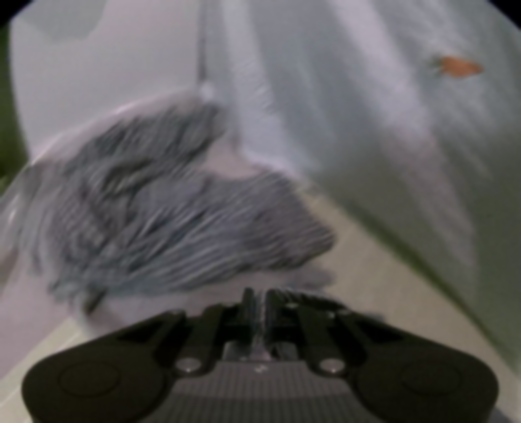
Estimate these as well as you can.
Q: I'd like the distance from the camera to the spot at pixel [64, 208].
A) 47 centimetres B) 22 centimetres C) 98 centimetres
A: B
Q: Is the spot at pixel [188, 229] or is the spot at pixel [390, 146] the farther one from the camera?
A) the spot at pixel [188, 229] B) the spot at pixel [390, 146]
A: B
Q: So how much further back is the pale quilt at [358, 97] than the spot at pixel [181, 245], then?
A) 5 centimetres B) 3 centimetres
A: A
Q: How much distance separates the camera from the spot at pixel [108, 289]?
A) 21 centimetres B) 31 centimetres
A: A
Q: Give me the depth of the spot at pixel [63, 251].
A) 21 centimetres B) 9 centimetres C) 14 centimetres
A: A
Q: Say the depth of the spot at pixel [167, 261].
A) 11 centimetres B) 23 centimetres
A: B
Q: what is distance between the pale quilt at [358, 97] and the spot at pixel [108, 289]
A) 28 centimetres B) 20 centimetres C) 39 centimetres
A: C
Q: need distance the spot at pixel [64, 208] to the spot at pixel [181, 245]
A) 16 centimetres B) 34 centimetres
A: A
